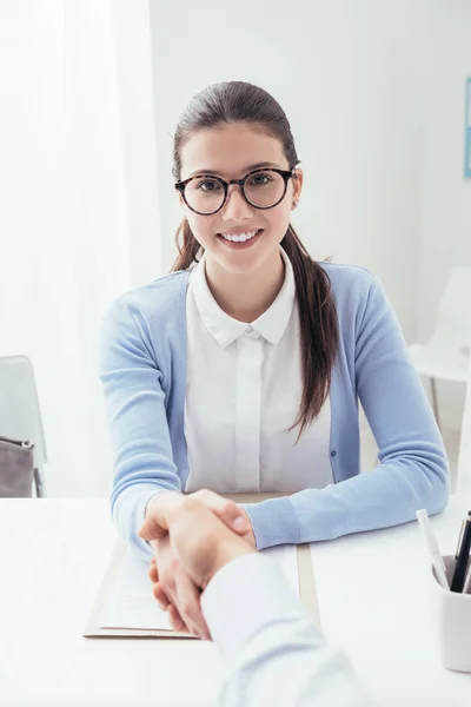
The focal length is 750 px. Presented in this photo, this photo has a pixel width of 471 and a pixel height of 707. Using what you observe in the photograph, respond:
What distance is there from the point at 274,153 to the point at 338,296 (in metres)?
0.29

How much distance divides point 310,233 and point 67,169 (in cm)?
119

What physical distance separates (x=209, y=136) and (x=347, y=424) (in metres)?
0.56

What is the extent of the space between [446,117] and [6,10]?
6.52 ft

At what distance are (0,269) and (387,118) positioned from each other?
5.97ft

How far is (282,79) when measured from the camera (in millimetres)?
3006

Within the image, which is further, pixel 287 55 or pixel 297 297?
pixel 287 55

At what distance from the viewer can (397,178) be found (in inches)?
132

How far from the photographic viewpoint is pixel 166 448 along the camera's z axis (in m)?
1.17

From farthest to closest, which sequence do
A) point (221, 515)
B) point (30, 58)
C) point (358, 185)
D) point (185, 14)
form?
point (358, 185)
point (185, 14)
point (30, 58)
point (221, 515)

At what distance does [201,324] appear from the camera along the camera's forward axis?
4.39 ft

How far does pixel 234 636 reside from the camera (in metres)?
0.52

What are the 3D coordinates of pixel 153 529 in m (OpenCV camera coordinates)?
(-0.09, 0.19, 0.79)

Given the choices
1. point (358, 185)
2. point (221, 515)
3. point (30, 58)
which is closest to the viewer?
point (221, 515)

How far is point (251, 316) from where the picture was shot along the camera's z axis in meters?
1.37

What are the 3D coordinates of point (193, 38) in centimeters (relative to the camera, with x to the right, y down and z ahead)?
(-16, -118, 280)

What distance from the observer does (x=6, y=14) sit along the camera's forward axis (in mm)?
2230

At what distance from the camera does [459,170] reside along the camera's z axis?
3.39 m

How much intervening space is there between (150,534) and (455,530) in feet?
1.59

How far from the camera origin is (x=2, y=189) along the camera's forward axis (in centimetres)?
235

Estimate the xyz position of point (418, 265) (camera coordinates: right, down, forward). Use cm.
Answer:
(87, -42, 357)

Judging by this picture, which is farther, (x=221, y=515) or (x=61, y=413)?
(x=61, y=413)
